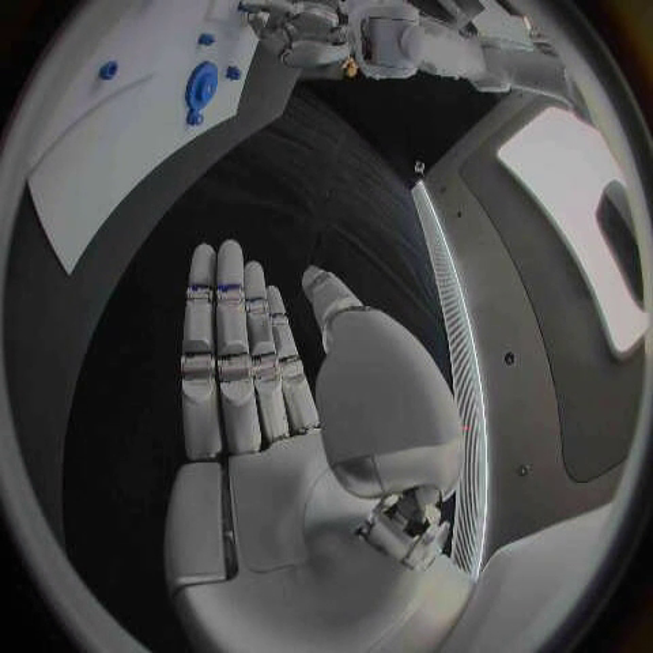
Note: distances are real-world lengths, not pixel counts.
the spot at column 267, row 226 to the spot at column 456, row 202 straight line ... 2.1 m
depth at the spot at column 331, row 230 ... 1.0 m
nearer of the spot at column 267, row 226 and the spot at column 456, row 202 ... the spot at column 267, row 226
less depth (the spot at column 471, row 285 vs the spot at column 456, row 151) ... the spot at column 471, row 285
